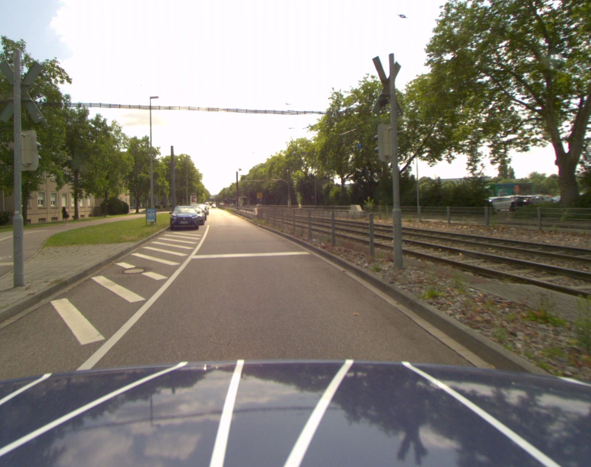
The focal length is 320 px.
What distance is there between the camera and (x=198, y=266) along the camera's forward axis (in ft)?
27.9

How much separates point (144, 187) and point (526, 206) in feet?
187

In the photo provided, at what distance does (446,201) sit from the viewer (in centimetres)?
3483

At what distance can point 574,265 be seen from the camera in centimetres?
961

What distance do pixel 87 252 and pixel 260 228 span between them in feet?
43.4

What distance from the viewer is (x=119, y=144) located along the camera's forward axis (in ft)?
145

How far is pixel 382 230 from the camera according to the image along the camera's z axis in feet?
71.3

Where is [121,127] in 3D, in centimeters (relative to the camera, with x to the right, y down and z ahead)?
(-2703, -1614, 4423)

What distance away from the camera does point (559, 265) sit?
995 cm

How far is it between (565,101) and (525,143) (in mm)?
3920

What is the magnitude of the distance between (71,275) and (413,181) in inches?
1635

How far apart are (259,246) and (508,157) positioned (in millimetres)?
24931

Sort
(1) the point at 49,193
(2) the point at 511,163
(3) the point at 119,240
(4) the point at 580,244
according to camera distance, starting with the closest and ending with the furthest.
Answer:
1. (3) the point at 119,240
2. (4) the point at 580,244
3. (2) the point at 511,163
4. (1) the point at 49,193

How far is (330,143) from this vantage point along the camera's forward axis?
4582cm

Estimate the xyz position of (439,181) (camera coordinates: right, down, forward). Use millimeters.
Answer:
(14483, -5635, 36326)

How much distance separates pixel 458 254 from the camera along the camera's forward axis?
12.0 meters

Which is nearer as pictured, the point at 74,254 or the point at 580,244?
the point at 74,254

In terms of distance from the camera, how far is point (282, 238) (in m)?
15.3

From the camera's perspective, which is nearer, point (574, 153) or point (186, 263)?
point (186, 263)

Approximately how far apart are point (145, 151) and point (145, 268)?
58584 mm

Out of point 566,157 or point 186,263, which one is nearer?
point 186,263

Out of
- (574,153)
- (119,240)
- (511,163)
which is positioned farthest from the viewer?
(511,163)

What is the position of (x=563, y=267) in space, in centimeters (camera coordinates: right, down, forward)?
(675, 78, 987)
